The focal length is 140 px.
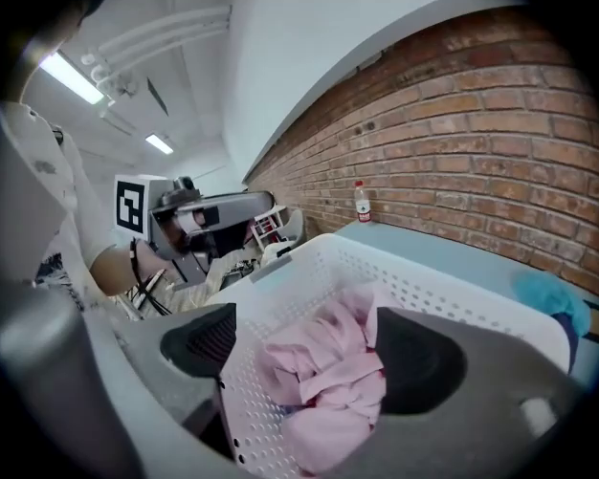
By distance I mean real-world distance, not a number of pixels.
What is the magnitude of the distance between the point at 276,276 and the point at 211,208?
157 mm

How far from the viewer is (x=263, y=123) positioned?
93.4 centimetres

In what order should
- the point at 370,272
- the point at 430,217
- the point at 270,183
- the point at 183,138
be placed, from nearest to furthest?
1. the point at 370,272
2. the point at 430,217
3. the point at 270,183
4. the point at 183,138

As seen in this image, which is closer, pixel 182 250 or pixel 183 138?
pixel 182 250

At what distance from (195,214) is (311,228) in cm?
134.9

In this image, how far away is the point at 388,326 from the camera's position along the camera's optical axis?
0.061 meters

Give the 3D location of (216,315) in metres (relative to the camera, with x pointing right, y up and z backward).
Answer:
(-0.043, -0.039, -0.065)

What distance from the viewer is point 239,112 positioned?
4.119 feet

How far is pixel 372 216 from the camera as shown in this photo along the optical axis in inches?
27.28

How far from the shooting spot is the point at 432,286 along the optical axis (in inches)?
4.68

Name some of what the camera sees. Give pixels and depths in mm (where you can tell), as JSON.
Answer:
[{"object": "perforated wall", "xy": [374, 259], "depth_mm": 185}, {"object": "laundry", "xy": [322, 379]}]

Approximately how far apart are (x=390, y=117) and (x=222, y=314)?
0.666m

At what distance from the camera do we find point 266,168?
1.817 m

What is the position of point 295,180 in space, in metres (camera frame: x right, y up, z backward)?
(-0.040, 0.544, -1.267)

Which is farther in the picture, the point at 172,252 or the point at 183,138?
the point at 183,138

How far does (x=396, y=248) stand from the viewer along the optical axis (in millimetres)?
479

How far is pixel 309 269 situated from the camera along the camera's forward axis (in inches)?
10.65

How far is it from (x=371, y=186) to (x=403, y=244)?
0.988 feet
